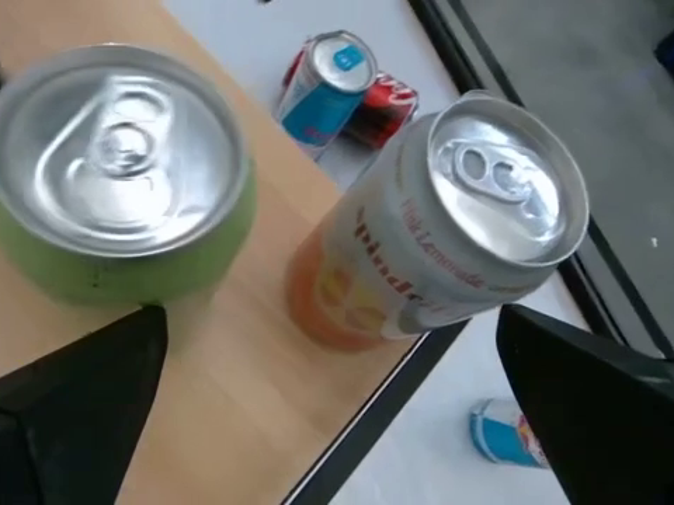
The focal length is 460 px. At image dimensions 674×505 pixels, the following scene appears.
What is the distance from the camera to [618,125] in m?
2.193

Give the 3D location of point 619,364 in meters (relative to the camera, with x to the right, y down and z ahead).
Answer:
(0.048, 0.019, 0.082)

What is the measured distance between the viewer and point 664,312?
1830 millimetres

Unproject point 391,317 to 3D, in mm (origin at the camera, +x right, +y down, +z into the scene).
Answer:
(19, 23, 166)

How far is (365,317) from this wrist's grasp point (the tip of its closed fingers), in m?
0.067

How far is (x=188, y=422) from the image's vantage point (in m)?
0.191

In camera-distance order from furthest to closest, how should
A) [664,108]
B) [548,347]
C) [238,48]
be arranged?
[664,108]
[238,48]
[548,347]

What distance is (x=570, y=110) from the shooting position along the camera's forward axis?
2.121 metres

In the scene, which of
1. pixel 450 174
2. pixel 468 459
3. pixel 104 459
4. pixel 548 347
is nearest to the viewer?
pixel 104 459

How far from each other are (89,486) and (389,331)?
0.126 meters

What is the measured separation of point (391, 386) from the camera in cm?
19.6

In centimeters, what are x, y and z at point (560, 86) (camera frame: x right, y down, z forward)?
(101.1, -75.7, 216.3)

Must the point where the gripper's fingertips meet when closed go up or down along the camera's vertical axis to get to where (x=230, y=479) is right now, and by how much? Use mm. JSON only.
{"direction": "down", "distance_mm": 78}

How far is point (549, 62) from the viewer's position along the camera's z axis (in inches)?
86.94

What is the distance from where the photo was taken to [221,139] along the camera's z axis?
0.105m

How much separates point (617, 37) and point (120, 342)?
305.0cm

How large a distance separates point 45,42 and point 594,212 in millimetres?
2044

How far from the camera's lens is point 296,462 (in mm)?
203

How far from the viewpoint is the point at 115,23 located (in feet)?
0.805

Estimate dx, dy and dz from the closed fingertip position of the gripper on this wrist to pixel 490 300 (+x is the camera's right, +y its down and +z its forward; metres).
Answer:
(0.045, -0.004, 0.029)

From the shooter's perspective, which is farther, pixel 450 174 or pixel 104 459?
pixel 450 174

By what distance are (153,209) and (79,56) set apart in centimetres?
4.0

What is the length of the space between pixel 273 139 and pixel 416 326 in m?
0.143

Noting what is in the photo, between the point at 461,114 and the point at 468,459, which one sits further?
the point at 468,459

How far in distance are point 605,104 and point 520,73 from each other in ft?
1.534

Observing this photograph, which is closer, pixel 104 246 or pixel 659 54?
pixel 104 246

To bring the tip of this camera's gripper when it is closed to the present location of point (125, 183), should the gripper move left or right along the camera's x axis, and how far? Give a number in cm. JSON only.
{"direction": "left", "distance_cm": 4.4}
